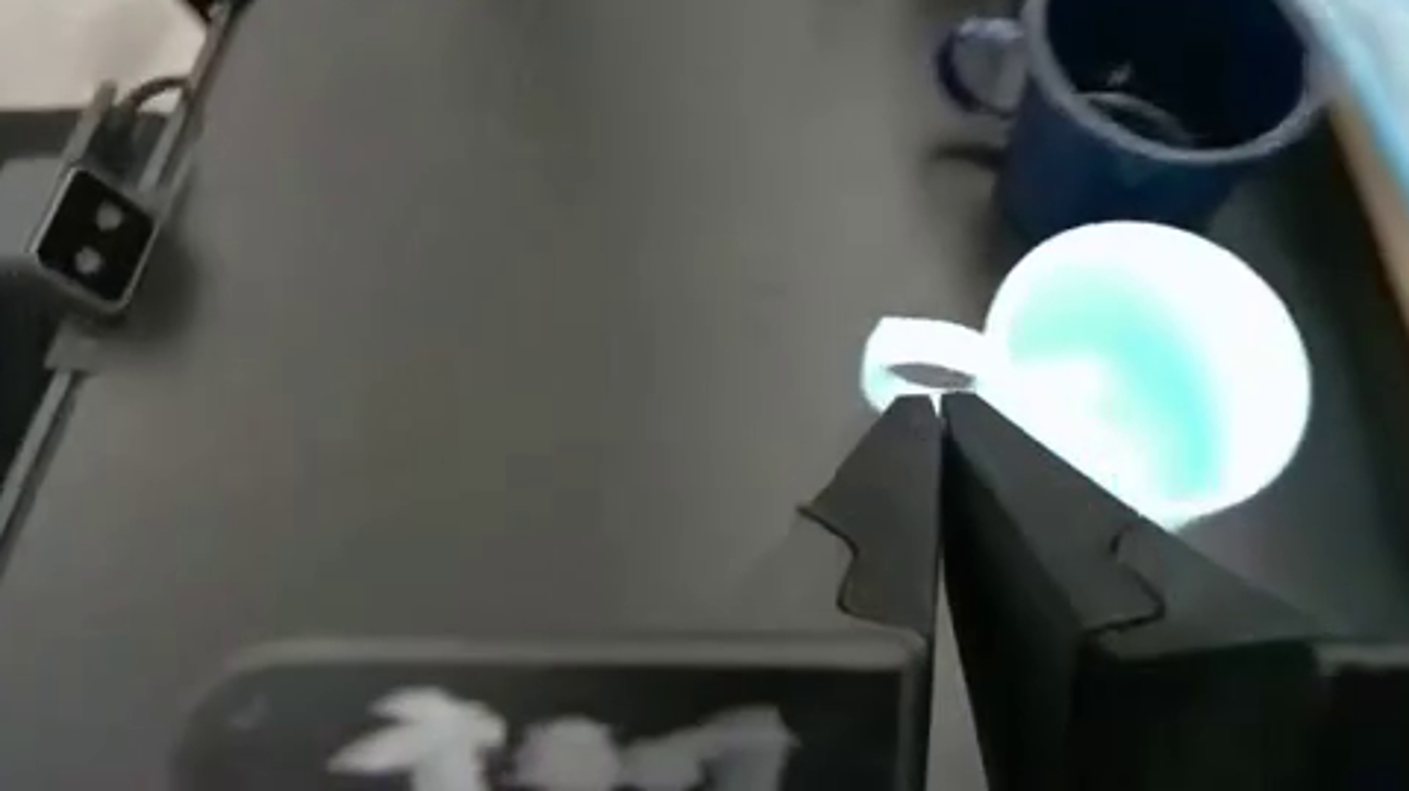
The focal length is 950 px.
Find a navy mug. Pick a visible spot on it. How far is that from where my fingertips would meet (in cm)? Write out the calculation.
Where the fingertips would meet: pixel (933, 428), depth ≈ 10.9 cm
Navy mug: pixel (1145, 83), depth ≈ 39.2 cm
Ahead = object depth - fingertip depth = 39.2 - 10.9 = 28.3 cm
Right of the fingertips ≈ 11.6 cm
Down from the fingertips ≈ -9.4 cm
Total distance = sqrt(ahead^2 + right^2 + down^2) = sqrt(28.3^2 + 11.6^2 + (-9.4)^2) = 32.0 cm
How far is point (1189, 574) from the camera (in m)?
0.06
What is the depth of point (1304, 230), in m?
0.39
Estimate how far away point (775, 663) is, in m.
0.03
